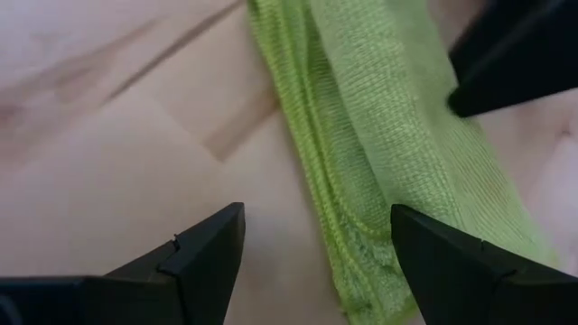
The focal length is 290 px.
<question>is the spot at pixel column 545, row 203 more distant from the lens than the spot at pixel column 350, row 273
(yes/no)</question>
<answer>Yes</answer>
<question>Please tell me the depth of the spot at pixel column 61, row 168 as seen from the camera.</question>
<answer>8.1cm</answer>
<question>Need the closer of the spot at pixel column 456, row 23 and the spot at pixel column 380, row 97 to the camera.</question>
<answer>The spot at pixel column 380, row 97</answer>
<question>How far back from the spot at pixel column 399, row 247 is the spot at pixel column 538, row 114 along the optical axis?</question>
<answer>5.2cm</answer>
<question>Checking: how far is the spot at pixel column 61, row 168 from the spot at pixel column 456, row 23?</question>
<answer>17.5cm</answer>
